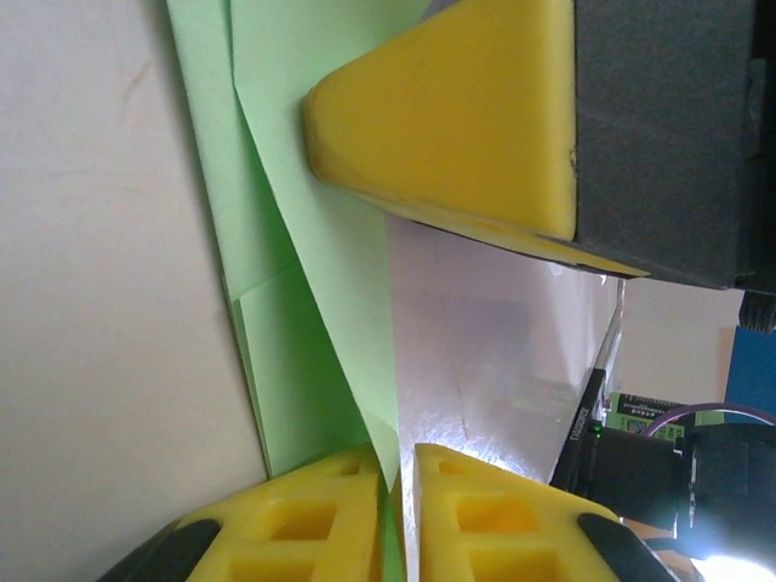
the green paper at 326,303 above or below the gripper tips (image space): Above.
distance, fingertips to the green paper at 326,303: 4 centimeters.
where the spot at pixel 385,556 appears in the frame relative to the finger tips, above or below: Below.
